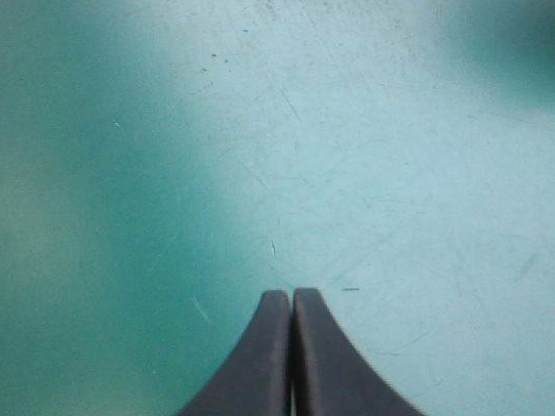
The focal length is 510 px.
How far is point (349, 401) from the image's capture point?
0.073 m

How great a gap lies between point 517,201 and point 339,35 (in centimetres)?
16.0

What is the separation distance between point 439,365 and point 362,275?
0.198 ft

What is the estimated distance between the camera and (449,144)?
309 millimetres

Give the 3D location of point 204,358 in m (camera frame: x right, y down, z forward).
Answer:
(-0.039, 0.082, 0.280)

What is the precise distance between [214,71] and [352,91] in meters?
0.095

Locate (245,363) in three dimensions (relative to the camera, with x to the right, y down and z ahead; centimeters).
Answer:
(-0.5, 2.6, 8.5)

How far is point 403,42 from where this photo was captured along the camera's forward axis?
33.9cm

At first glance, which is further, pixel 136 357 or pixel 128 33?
pixel 128 33

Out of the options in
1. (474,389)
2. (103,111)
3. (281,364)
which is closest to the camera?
(281,364)

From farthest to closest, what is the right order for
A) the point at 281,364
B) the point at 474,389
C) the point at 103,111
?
1. the point at 103,111
2. the point at 474,389
3. the point at 281,364

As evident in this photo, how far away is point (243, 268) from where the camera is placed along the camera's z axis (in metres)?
0.294

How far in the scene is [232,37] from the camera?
354 millimetres

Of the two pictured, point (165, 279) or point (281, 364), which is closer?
point (281, 364)

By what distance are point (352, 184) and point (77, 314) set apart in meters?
0.176

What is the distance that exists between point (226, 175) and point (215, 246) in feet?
0.151

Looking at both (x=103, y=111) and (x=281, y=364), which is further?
(x=103, y=111)

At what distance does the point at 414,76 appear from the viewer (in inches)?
12.95

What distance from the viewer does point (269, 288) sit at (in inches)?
11.38

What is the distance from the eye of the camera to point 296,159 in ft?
1.035

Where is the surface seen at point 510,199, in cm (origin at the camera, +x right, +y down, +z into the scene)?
(13.5, -0.5, 29.3)

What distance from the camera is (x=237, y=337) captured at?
0.924 ft

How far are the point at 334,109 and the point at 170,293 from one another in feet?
0.503
